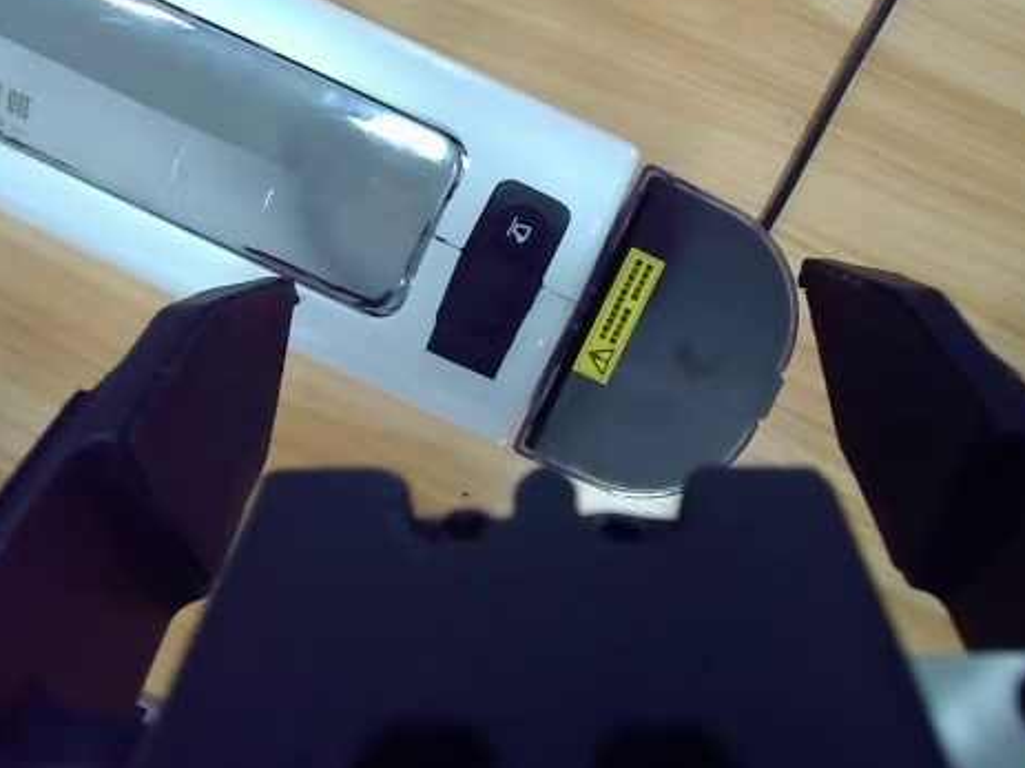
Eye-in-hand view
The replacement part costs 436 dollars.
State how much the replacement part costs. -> 436 dollars
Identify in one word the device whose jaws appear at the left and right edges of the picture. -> gripper
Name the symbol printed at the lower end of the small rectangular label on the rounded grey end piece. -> warning triangle with exclamation mark
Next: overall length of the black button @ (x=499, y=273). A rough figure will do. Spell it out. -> forty-seven millimetres
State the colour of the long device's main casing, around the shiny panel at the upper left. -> white
